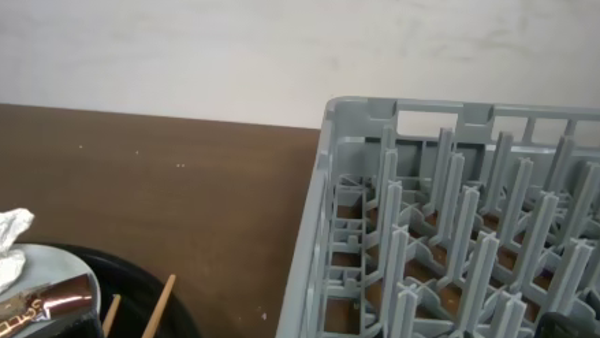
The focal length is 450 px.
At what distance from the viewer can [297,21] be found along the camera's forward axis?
0.577 metres

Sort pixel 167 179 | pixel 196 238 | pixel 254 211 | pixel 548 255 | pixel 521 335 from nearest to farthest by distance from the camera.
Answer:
pixel 521 335 < pixel 548 255 < pixel 196 238 < pixel 254 211 < pixel 167 179

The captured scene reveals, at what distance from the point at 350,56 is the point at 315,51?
0.048 m

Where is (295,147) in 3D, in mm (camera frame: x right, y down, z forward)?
(-5, -29, 586)

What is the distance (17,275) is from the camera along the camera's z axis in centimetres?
32.9

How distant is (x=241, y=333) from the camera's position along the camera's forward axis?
316 millimetres

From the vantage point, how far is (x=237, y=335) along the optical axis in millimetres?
314

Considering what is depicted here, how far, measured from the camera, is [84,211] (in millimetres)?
454

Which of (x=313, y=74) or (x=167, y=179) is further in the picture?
(x=313, y=74)

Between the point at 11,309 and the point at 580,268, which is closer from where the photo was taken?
the point at 580,268

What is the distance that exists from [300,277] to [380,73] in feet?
1.391

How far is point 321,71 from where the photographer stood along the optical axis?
1.970 ft

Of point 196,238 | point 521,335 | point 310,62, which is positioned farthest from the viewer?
point 310,62

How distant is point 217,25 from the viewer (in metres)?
0.600

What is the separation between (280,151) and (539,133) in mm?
301

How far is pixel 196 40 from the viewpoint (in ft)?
2.019

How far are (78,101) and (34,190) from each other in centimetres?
25.2

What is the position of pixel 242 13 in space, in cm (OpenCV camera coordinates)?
(-7.5, -20.5, 58.6)

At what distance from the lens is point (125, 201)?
470 mm

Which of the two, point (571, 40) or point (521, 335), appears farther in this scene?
point (571, 40)

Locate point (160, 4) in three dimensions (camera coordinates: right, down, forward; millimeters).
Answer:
(-188, -221, 602)

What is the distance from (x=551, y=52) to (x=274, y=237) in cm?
40.8

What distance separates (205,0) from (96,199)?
0.293 m
